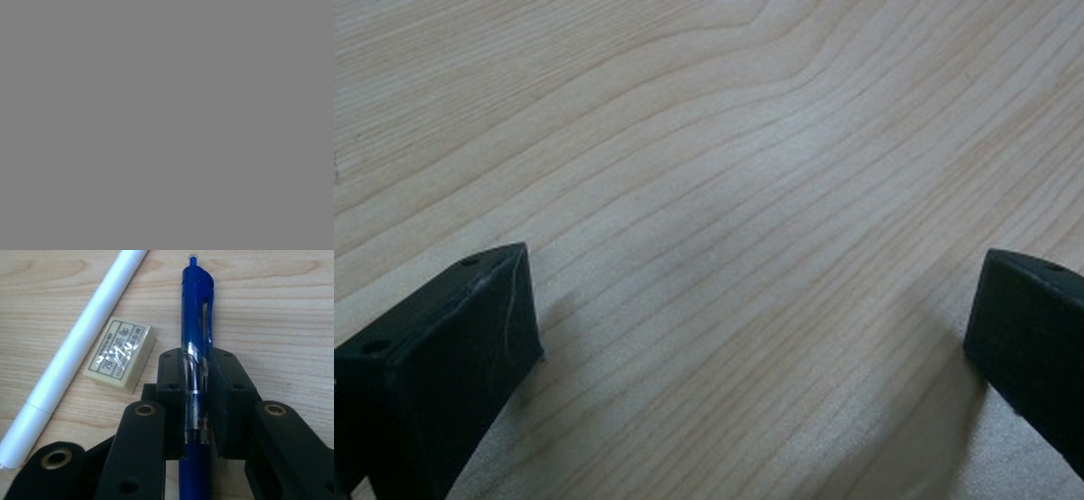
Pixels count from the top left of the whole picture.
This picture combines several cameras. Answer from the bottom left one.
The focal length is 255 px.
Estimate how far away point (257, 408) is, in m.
0.071
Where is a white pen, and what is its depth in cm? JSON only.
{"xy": [79, 342], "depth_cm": 12.5}
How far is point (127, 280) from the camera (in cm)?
14.2
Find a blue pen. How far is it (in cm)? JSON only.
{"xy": [196, 331], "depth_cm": 9.7}
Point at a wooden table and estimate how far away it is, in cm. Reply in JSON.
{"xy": [320, 307], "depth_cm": 11.8}
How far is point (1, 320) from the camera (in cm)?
15.6
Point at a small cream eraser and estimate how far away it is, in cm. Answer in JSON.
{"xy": [120, 355], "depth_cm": 11.4}
